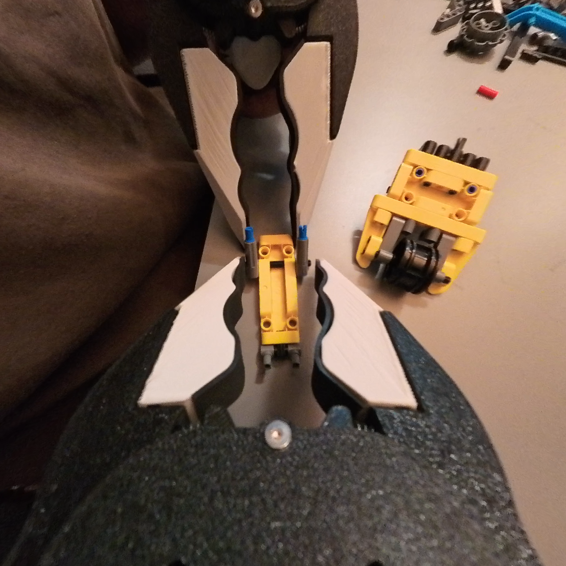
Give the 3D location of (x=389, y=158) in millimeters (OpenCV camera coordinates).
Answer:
(86, -100, 191)

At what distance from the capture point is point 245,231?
0.147 metres

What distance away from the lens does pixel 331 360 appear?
0.240 ft

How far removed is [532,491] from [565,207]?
19.2cm

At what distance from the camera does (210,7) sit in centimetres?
10.1

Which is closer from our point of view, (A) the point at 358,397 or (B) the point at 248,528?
(B) the point at 248,528

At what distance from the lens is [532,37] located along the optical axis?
225mm

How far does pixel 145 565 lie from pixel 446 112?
0.988 ft

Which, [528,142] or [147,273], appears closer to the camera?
[147,273]

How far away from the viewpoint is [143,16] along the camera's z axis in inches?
7.25

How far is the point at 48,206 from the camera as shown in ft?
0.324

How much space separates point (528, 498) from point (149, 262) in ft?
0.822

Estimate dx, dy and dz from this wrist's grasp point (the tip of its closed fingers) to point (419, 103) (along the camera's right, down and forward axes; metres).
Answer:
(0.119, -0.142, 0.055)

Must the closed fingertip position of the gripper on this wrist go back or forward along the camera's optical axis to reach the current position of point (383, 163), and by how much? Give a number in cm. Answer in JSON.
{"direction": "forward", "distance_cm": 3.7}

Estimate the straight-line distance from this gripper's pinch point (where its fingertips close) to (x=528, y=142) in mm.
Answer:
230

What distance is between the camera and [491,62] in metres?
0.222

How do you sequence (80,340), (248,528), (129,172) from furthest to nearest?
(129,172) > (80,340) > (248,528)

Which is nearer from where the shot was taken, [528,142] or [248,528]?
[248,528]

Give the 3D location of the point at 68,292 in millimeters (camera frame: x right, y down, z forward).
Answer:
(-101, 5, 112)

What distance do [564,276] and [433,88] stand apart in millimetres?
186

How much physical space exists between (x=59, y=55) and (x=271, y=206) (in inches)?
5.14

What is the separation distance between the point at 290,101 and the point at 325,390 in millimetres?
135

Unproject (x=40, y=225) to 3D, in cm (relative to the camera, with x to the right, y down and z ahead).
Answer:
(-9.9, -2.3, 9.7)

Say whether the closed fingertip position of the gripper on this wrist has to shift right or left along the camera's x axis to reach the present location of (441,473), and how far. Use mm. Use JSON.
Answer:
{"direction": "right", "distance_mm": 33}

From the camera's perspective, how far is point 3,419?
0.115m

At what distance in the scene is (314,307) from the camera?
0.157 meters

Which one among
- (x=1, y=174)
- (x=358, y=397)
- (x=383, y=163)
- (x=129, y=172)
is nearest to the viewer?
(x=358, y=397)
